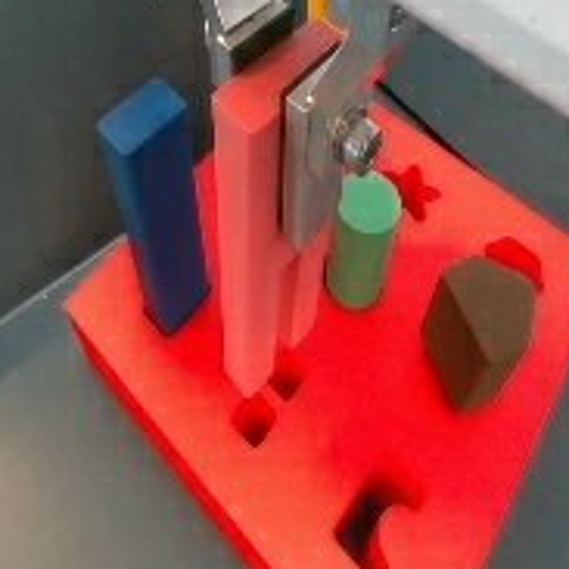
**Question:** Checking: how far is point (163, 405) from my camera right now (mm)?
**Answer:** 245 millimetres

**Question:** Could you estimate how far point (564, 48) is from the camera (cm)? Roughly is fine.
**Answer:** 6 centimetres

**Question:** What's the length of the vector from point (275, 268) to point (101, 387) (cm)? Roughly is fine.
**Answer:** 19 centimetres

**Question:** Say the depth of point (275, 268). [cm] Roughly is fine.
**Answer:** 16 centimetres

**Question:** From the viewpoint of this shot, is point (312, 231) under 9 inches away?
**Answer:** yes

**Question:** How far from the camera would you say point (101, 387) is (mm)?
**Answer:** 302 millimetres

